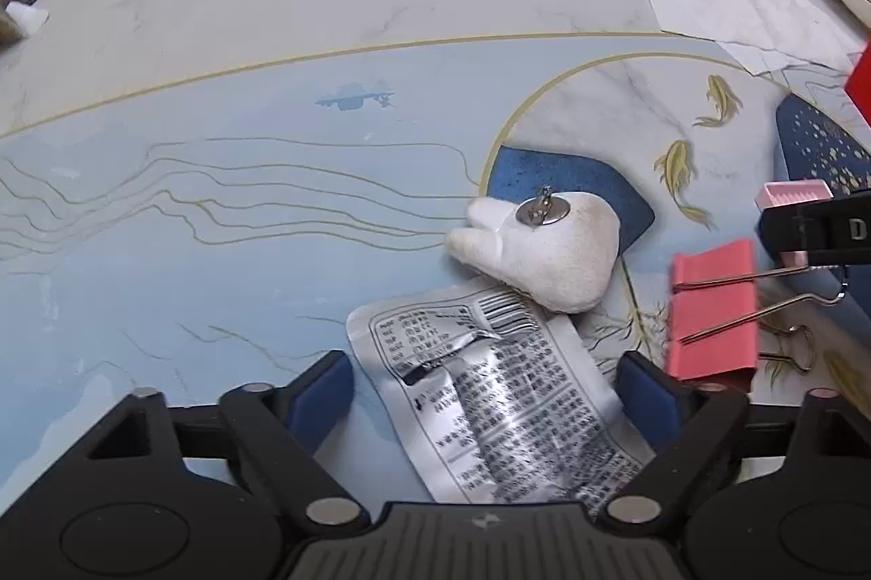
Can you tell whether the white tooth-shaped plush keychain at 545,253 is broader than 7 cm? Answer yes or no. no
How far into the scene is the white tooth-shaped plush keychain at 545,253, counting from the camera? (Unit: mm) 157 mm
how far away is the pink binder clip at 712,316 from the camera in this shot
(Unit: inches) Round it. 6 in
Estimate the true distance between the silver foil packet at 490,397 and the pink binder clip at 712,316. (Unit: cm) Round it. 8 cm
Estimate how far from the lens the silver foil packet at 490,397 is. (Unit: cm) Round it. 15 cm
